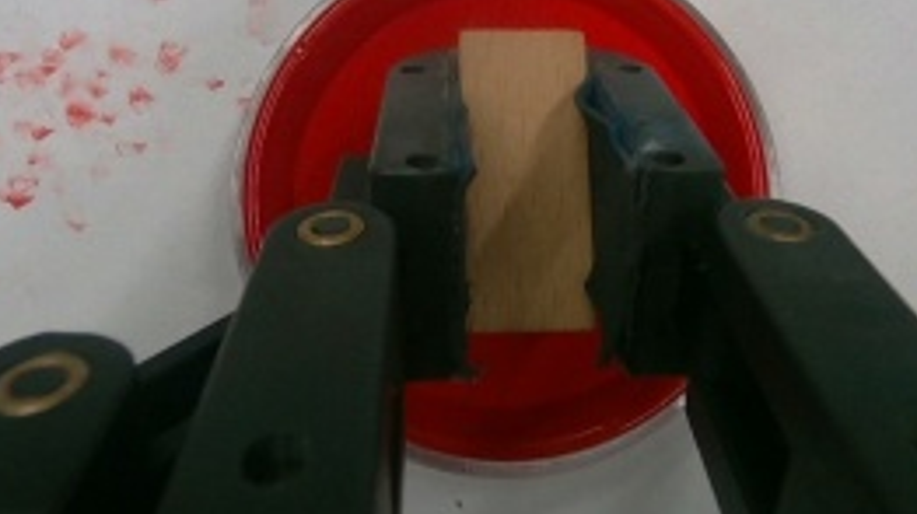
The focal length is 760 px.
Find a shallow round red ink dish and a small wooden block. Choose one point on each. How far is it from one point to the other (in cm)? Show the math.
Shallow round red ink dish: pixel (544, 407), depth ≈ 10.6 cm
Small wooden block: pixel (530, 250), depth ≈ 10.0 cm
Difference across the image ≈ 2.3 cm
Depth difference = 10.6 - 10.0 = 0.6 cm
Straight-line distance = sqrt(difference across the image^2 + depth difference^2) = sqrt(2.3^2 + 0.6^2) = 2.4 cm
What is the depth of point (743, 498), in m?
0.07
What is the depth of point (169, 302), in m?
0.12
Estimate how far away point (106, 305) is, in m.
0.12
